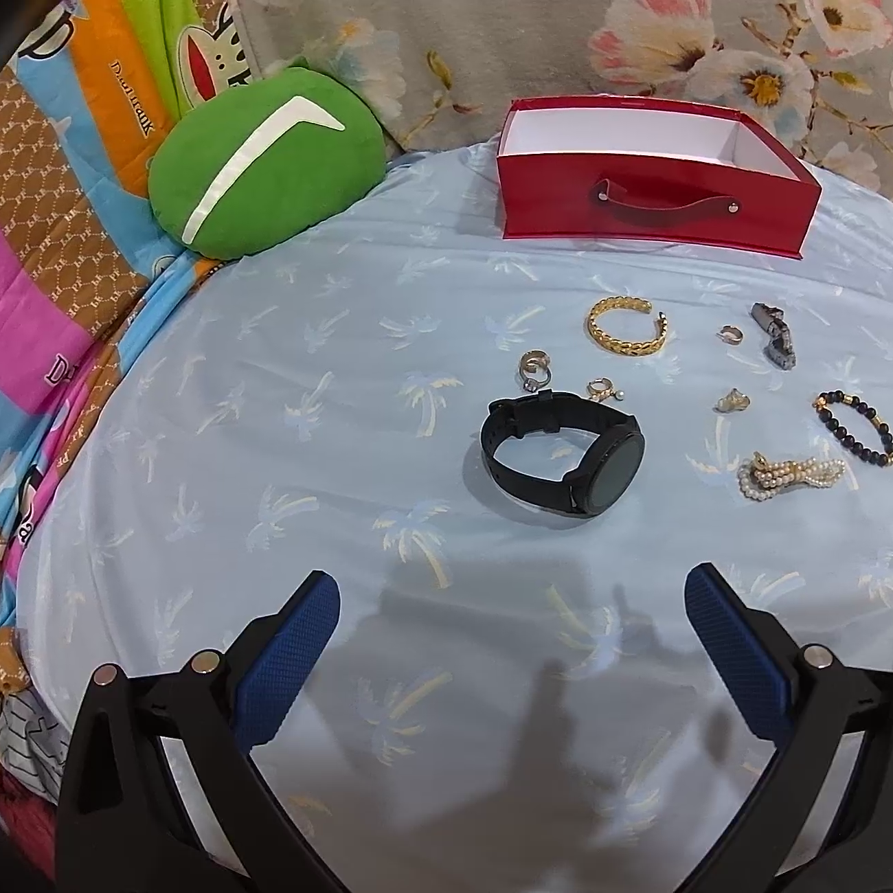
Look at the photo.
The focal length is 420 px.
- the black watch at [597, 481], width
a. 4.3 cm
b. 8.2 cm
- b.
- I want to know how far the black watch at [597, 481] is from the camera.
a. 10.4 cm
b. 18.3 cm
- b.
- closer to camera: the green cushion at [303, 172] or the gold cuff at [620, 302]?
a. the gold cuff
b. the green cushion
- a.
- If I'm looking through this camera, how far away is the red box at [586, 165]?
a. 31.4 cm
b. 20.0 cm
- a.
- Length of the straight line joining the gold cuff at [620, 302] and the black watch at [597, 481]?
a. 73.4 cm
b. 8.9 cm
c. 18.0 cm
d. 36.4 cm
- c.
